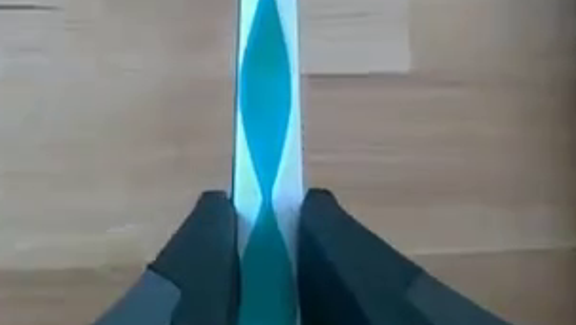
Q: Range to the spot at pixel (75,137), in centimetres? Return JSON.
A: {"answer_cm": 14.4}
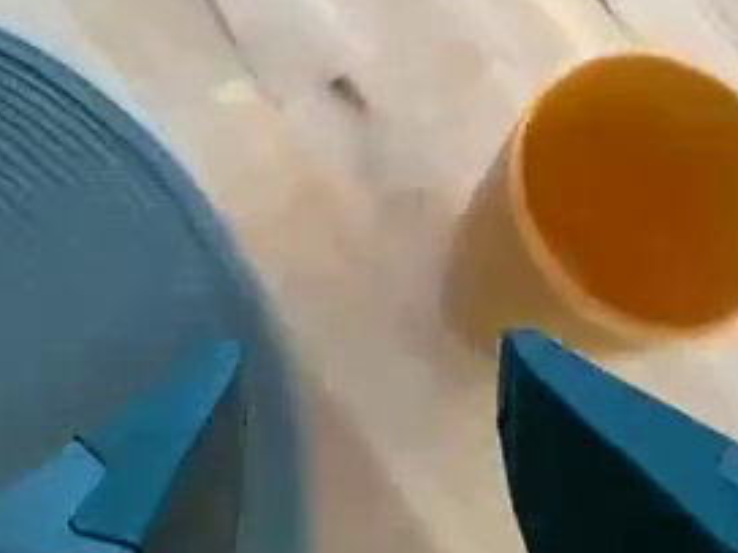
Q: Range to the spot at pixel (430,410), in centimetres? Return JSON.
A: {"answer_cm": 30.8}
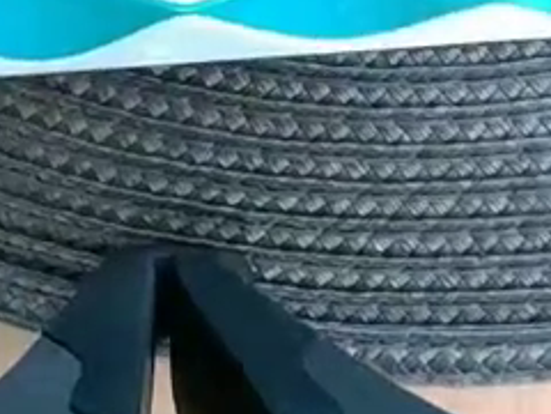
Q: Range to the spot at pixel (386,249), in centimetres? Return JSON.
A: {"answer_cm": 11.1}
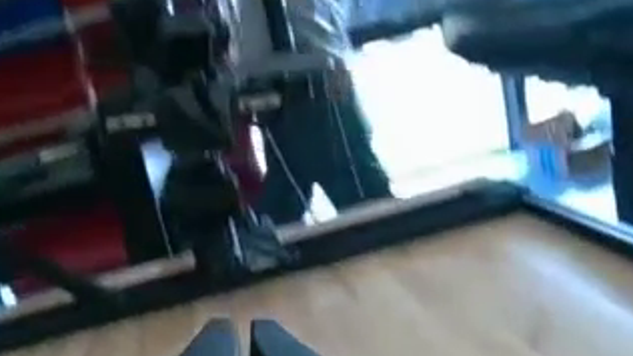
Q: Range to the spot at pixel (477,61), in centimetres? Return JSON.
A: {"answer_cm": 162.7}
